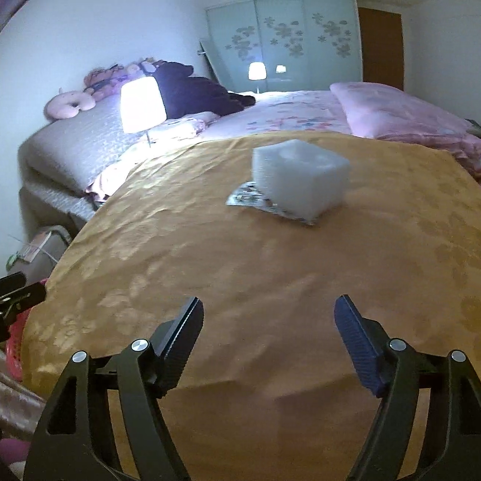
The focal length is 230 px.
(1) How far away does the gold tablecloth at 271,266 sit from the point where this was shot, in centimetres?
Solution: 17.1 centimetres
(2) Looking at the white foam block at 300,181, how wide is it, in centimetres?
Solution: 9.2 centimetres
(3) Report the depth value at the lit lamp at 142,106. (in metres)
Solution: 0.575 metres
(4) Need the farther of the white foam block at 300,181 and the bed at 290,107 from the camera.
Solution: the bed
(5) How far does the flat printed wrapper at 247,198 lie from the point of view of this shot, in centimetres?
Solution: 22.2 centimetres
